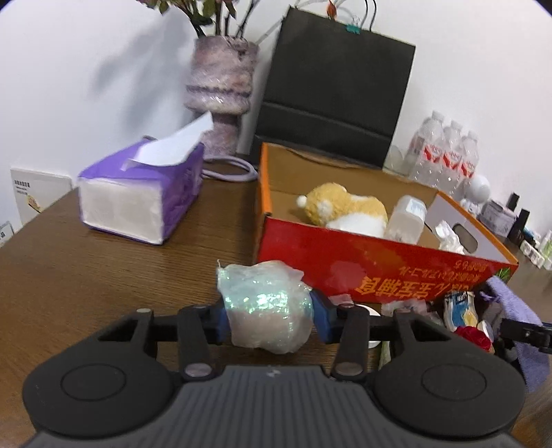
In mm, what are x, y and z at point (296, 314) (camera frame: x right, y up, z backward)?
(12, -42, -127)

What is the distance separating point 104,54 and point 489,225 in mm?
1155

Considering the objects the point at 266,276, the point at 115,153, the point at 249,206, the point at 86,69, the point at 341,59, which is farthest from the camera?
the point at 86,69

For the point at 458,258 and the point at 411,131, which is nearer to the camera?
the point at 458,258

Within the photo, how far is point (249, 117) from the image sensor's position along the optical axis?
508 mm

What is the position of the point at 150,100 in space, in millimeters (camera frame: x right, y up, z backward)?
(-294, 312, -508)

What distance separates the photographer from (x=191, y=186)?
0.282 metres

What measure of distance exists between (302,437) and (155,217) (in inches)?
8.22

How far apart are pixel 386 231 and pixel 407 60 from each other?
0.334 meters

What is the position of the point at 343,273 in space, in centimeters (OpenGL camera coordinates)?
(5.3, -3.2, -19.3)

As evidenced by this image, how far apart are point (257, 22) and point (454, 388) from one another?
0.611m

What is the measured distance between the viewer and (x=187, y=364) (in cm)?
6.1

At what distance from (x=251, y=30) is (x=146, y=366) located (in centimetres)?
59.0

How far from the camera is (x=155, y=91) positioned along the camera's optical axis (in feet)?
1.632

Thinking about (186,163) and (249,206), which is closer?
(186,163)

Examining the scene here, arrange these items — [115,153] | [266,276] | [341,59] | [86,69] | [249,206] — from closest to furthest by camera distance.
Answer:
1. [266,276]
2. [115,153]
3. [249,206]
4. [341,59]
5. [86,69]

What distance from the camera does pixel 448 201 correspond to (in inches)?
14.51

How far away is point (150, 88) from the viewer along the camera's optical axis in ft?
1.613

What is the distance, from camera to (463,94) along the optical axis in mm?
447

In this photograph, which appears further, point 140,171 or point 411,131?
point 411,131

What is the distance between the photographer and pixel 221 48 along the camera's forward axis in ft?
1.149

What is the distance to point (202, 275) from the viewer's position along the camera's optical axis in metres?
0.207

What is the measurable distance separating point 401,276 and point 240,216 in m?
0.190
